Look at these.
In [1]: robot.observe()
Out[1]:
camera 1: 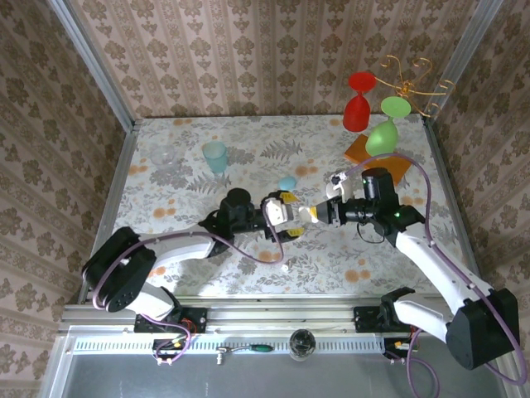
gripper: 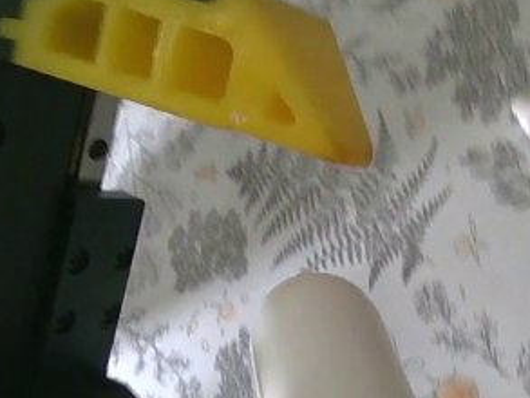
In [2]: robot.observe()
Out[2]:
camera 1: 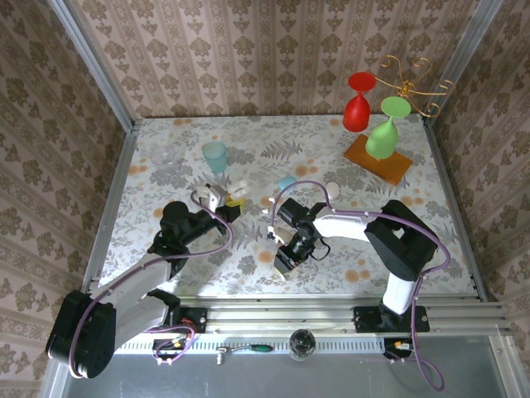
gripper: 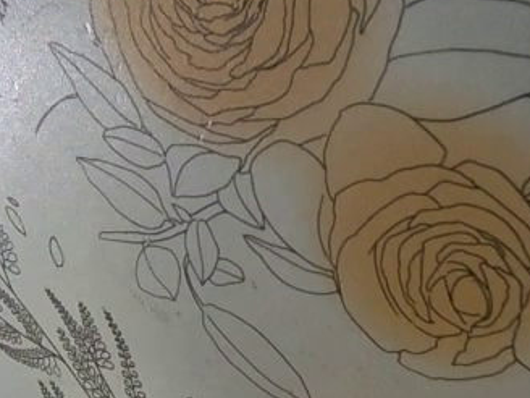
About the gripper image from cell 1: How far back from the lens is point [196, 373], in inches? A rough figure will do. Approx. 15 inches
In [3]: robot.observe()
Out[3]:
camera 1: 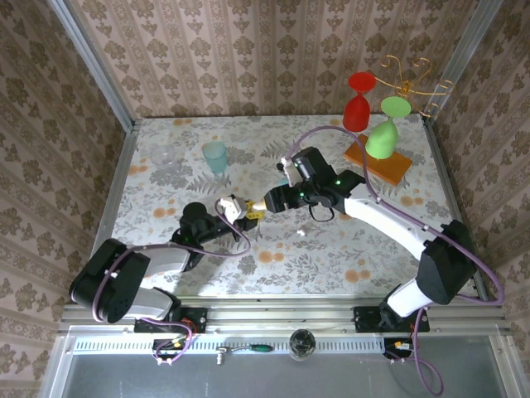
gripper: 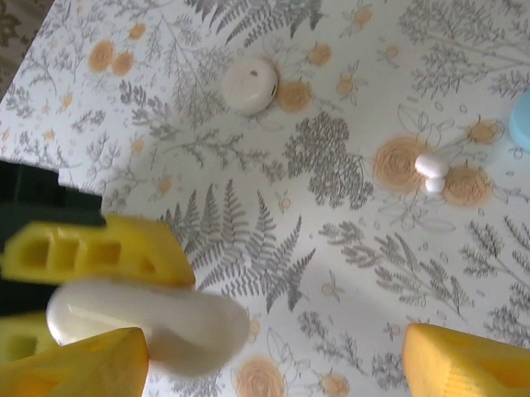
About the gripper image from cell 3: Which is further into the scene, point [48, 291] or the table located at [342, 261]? The table located at [342, 261]
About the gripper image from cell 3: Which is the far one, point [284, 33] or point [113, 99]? Point [113, 99]
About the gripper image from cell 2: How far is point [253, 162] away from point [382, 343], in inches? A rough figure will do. Approx. 1 inch
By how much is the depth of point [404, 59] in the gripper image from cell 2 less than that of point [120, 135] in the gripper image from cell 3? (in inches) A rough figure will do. 12 inches
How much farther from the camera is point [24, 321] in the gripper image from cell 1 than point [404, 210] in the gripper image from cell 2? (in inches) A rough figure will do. 4 inches
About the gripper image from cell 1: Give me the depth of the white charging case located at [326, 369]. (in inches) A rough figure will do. Approx. 4 inches
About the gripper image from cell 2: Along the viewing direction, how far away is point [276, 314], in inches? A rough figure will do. Approx. 3 inches
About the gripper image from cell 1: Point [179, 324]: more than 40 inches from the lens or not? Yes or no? No
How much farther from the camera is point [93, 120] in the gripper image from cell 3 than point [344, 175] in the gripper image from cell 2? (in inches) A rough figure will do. 13 inches
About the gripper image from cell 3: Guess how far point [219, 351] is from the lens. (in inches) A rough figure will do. Approx. 4 inches
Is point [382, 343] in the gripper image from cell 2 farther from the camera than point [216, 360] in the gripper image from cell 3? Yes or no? No
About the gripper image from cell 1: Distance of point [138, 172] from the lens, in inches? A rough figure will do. Approx. 20 inches
